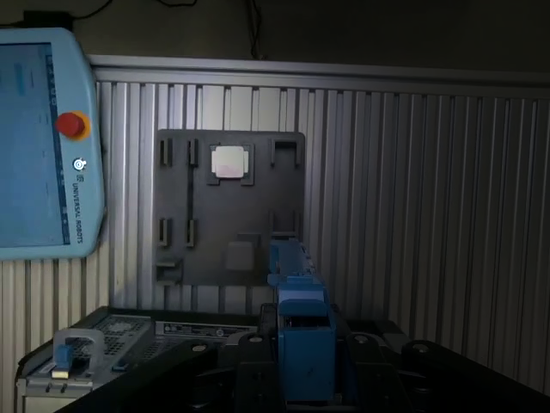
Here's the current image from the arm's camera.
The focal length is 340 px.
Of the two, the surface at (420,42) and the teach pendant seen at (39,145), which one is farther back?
The surface at (420,42)
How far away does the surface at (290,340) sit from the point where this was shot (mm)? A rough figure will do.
Approx. 116mm
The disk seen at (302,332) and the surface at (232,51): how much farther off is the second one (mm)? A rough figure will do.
Approx. 1165mm
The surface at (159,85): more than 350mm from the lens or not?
Yes
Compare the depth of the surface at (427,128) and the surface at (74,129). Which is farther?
The surface at (427,128)
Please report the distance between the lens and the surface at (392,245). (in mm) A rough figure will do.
Approx. 483mm
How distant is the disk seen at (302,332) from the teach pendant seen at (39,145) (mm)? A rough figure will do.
Approx. 466mm
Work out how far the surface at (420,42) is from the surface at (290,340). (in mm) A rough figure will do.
Approx. 1479mm
